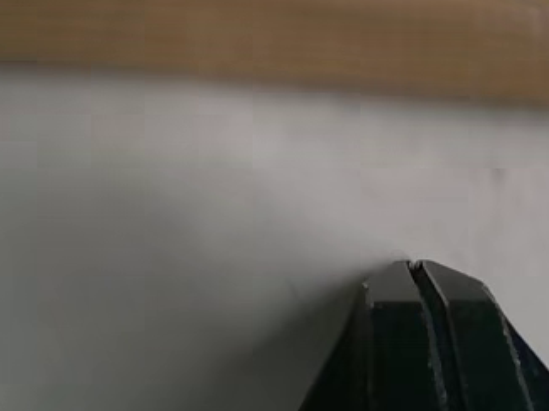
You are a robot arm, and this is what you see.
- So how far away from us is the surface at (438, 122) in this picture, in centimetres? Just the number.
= 11
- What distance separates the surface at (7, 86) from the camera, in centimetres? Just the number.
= 10
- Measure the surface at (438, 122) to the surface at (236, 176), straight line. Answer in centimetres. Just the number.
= 4
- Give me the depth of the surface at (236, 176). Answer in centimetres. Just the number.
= 10
